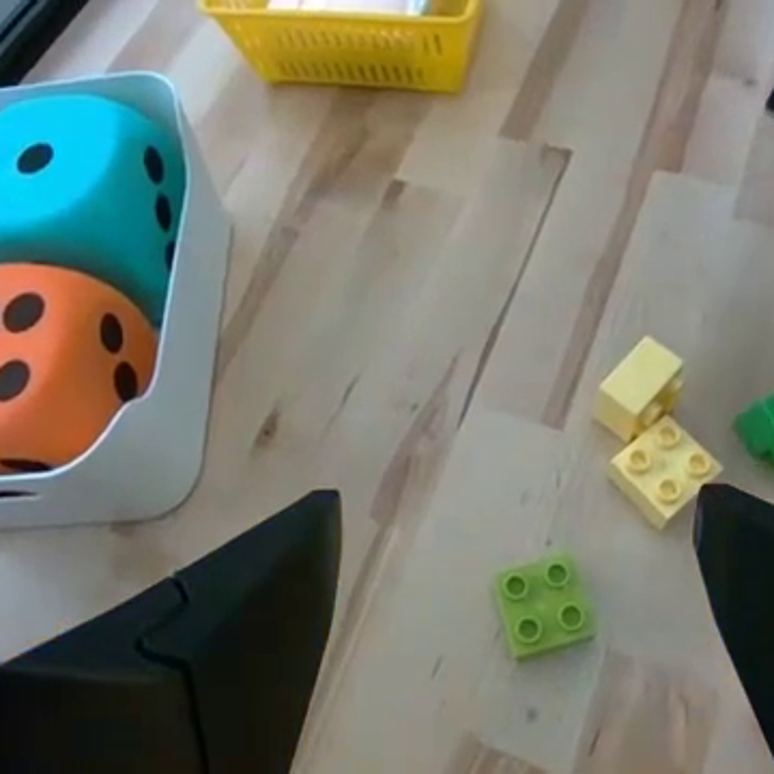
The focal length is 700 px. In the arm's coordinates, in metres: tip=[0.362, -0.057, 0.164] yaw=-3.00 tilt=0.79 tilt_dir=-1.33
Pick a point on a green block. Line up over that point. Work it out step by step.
Green block: at (542, 600)
Spot straight below the gripper: (527, 632)
Error right in the picture ≈ 0.006 m
Error up in the picture ≈ 0.012 m
Picture right, in the arm's axes = (cos(yaw), sin(yaw)) = (cos(-3.00), sin(-3.00)) = (-0.990, -0.141)
Picture up, in the arm's axes = (-sin(yaw), cos(yaw)) = (0.141, -0.990)
Move = error right × picture right + error up × picture up = 0.006 × (-0.990, -0.141) + 0.012 × (0.141, -0.990) = (-0.004, -0.013) m
Goal = tip + move = (0.362, -0.057) + (-0.004, -0.013) = (0.358, -0.070) m
Length of the move = √((-0.004)² + (-0.013)²) = 0.014 m
Already lined up (within 0.02 m)? 0.014 < 0.02, so yes
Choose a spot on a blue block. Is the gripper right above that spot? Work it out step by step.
Blue block: at (65, 192)
Spot straight below the gripper: (527, 632)
Error right in the picture ≈ -0.181 m
Error up in the picture ≈ 0.167 m
Picture right, in the arm's axes = (cos(yaw), sin(yaw)) = (cos(-3.00), sin(-3.00)) = (-0.990, -0.141)
Picture up, in the arm's axes = (-sin(yaw), cos(yaw)) = (0.141, -0.990)
Move = error right × picture right + error up × picture up = -0.181 × (-0.990, -0.141) + 0.167 × (0.141, -0.990) = (0.203, -0.140) m
Goal = tip + move = (0.362, -0.057) + (0.203, -0.140) = (0.565, -0.197) m
Length of the move = √(0.203² + (-0.140)²) = 0.247 m
Lined up (within 0.02 m)? 0.247 ≥ 0.02, so no
